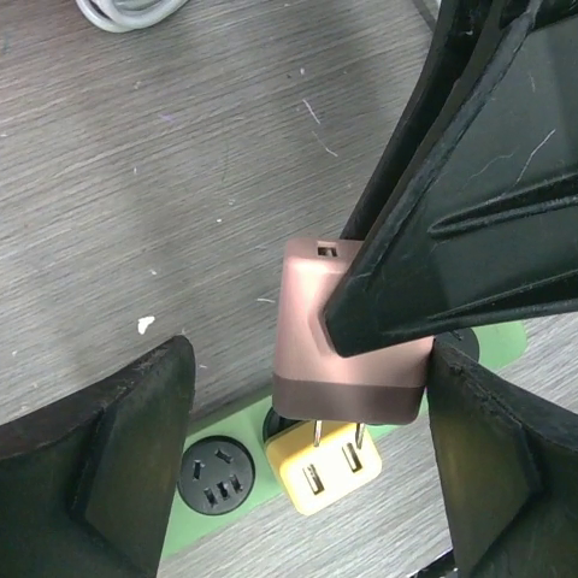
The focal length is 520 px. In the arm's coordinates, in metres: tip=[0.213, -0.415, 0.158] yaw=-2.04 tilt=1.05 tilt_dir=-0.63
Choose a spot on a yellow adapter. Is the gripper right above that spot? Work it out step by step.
Yellow adapter: pixel (322, 470)
Where the gripper would land: (307, 354)
Offset right in the image: about 0.022 m
Offset up in the image: about -0.044 m
Image right, in the arm's axes = (cos(yaw), sin(yaw)) = (cos(-2.04), sin(-2.04)) = (-0.452, -0.892)
Image up, in the arm's axes = (-sin(yaw), cos(yaw)) = (0.892, -0.452)
Move = offset right * image right + offset up * image up = 0.022 * (-0.452, -0.892) + (-0.044) * (0.892, -0.452) = (-0.049, 0.000) m
New position = tip + move = (0.213, -0.415) + (-0.049, 0.000) = (0.164, -0.415) m
Distance to move = sqrt((-0.049)^2 + 0.000^2) = 0.049 m
Lined up (within 0.02 m)? 0.049 >= 0.02, so no
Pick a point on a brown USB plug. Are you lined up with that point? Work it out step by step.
Brown USB plug: pixel (360, 390)
Where the gripper would land: (307, 354)
Offset right in the image: about 0.009 m
Offset up in the image: about -0.010 m
Image right, in the arm's axes = (cos(yaw), sin(yaw)) = (cos(-2.04), sin(-2.04)) = (-0.452, -0.892)
Image up, in the arm's axes = (-sin(yaw), cos(yaw)) = (0.892, -0.452)
Move = offset right * image right + offset up * image up = 0.009 * (-0.452, -0.892) + (-0.010) * (0.892, -0.452) = (-0.013, -0.004) m
New position = tip + move = (0.213, -0.415) + (-0.013, -0.004) = (0.200, -0.419) m
Distance to move = sqrt((-0.013)^2 + (-0.004)^2) = 0.014 m
Lined up (within 0.02 m)? 0.014 < 0.02, so yes
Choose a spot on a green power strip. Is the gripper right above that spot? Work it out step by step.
Green power strip: pixel (236, 424)
Where the gripper would land: (307, 354)
Offset right in the image: about -0.007 m
Offset up in the image: about -0.028 m
Image right, in the arm's axes = (cos(yaw), sin(yaw)) = (cos(-2.04), sin(-2.04)) = (-0.452, -0.892)
Image up, in the arm's axes = (-sin(yaw), cos(yaw)) = (0.892, -0.452)
Move = offset right * image right + offset up * image up = -0.007 * (-0.452, -0.892) + (-0.028) * (0.892, -0.452) = (-0.022, 0.019) m
New position = tip + move = (0.213, -0.415) + (-0.022, 0.019) = (0.191, -0.396) m
Distance to move = sqrt((-0.022)^2 + 0.019^2) = 0.029 m
Lined up (within 0.02 m)? 0.029 >= 0.02, so no
